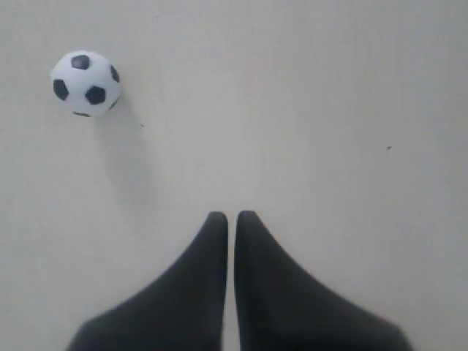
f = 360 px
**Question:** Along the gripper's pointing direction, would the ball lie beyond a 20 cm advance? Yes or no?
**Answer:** no

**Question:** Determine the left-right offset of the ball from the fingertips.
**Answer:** left by 7.5 cm

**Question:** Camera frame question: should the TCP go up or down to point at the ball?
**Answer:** up

